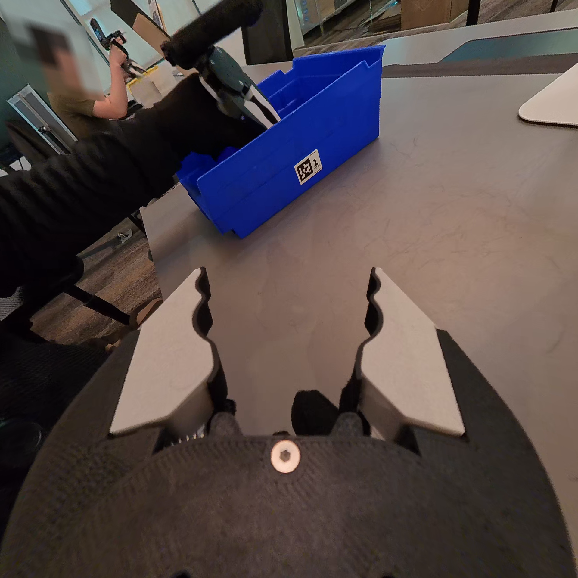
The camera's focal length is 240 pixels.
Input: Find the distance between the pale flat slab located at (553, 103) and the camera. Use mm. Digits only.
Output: 270
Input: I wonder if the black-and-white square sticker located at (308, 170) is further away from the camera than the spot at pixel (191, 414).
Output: yes
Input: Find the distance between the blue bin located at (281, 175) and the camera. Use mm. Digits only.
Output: 320
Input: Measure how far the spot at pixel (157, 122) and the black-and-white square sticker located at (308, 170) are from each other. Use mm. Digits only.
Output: 206
